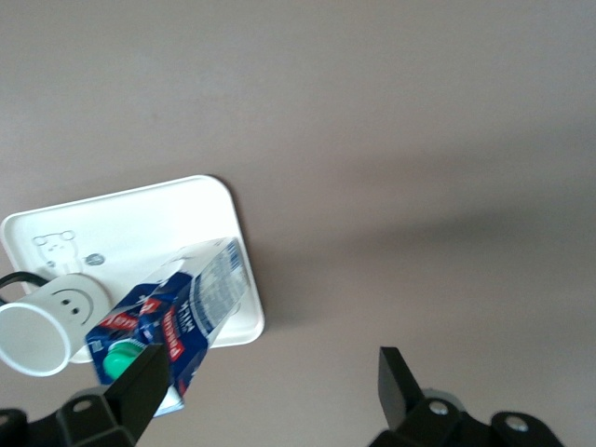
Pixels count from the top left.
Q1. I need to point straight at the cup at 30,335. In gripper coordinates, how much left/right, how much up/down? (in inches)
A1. left 12.4 in and down 4.1 in

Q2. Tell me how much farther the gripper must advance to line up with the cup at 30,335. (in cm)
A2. 26.2 cm

